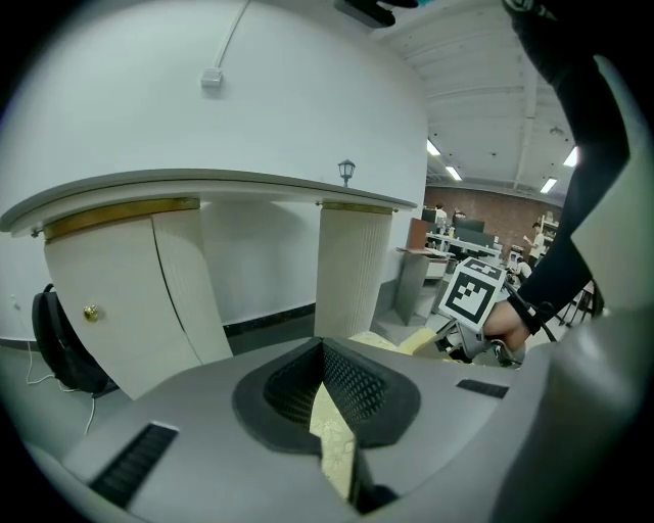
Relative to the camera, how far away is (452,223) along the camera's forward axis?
9.089 ft

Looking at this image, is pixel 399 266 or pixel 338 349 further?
pixel 399 266

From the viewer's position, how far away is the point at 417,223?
1487 millimetres

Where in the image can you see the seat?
(330, 425)

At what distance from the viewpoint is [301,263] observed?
2.934ft

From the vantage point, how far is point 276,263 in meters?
0.811

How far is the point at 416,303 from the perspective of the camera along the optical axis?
127.1 centimetres

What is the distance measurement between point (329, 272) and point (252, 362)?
50.6cm

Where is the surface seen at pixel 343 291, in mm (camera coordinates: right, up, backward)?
(78, -111, -566)

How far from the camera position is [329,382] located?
0.299ft

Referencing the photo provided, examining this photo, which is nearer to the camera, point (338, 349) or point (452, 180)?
point (338, 349)

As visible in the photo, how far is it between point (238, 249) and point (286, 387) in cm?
73.9

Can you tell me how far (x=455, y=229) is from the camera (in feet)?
8.585

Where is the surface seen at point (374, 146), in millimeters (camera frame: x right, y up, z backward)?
(365, 819, -910)

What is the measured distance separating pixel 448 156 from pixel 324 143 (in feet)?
13.991

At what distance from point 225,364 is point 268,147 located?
0.825 metres

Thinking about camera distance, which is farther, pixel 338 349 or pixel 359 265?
pixel 359 265

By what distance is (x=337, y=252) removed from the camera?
0.531m
